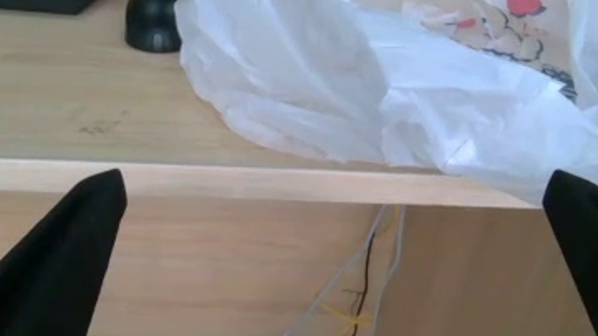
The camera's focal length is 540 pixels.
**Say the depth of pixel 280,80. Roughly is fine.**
Approximately 11 in.

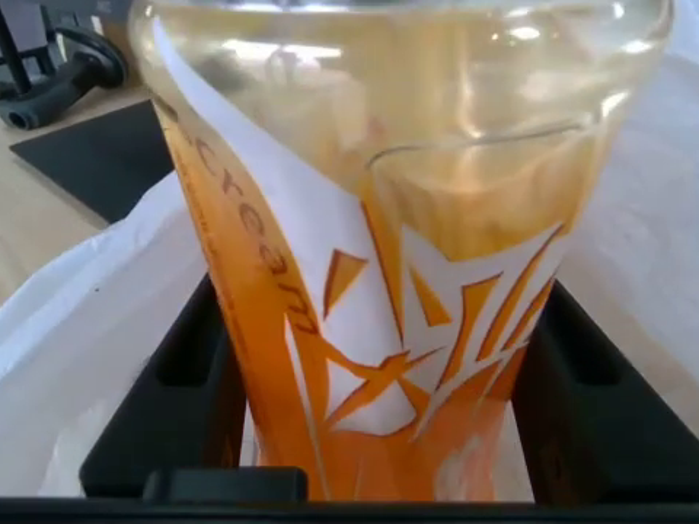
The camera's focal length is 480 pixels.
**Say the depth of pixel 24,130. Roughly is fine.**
Approximately 17 in.

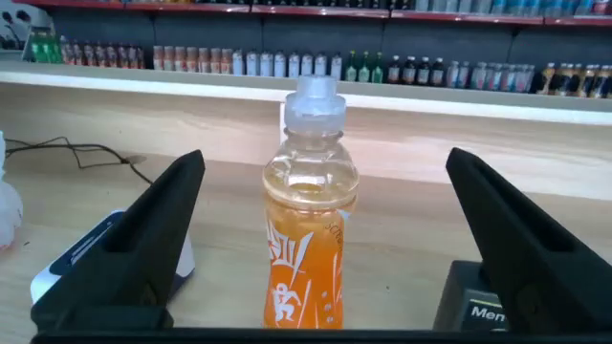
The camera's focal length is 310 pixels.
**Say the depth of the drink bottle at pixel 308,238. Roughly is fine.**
Approximately 7 in.

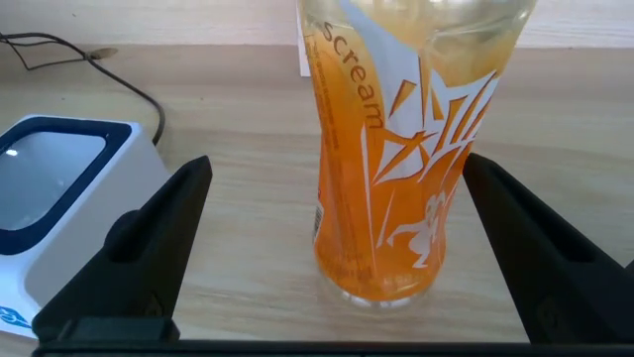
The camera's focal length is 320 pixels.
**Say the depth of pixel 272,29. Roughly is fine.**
Approximately 17 in.

